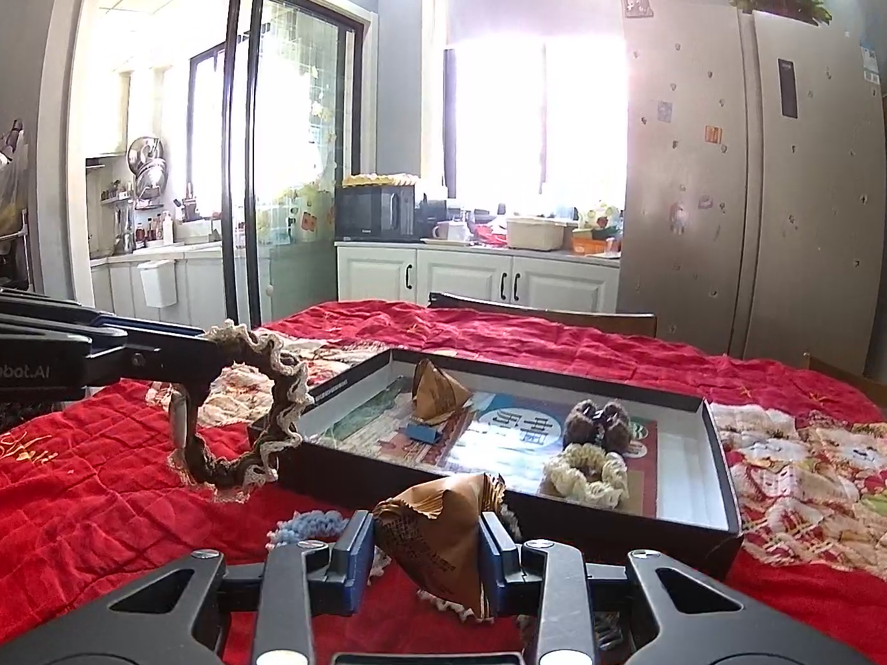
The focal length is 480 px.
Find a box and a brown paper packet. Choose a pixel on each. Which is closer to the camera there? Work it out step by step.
Box: pixel (344, 481), depth ~ 29.8 cm
Brown paper packet: pixel (437, 393), depth ~ 40.7 cm
Compare the depths: 29.8 < 40.7
Answer: box
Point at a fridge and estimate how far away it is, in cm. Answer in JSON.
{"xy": [754, 215], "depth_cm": 112.6}
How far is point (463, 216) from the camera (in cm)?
217.4
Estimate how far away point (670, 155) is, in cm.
118.8
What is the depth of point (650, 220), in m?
1.30
